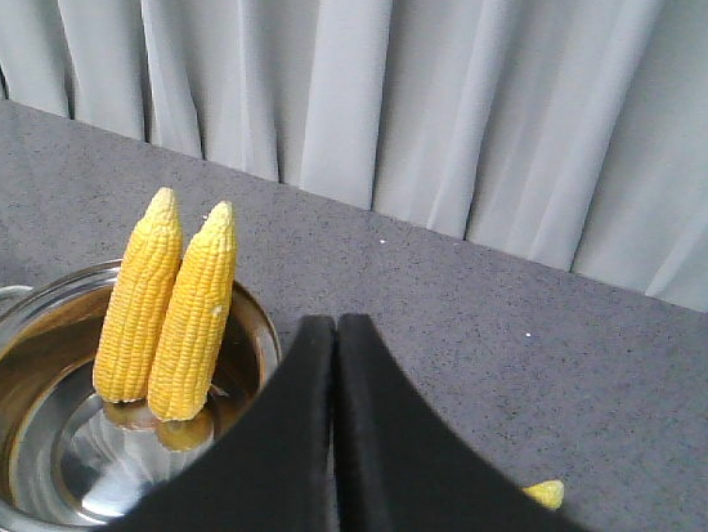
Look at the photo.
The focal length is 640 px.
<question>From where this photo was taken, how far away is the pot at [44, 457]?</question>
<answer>47.1 centimetres from the camera.</answer>
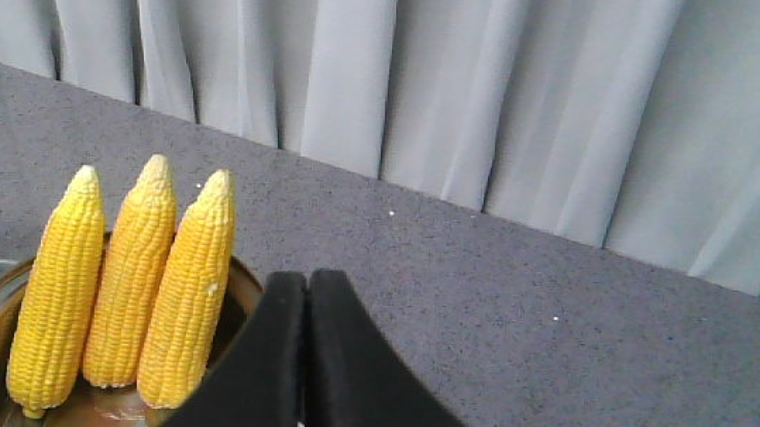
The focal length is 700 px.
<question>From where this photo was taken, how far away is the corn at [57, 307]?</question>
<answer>49.0 centimetres from the camera.</answer>
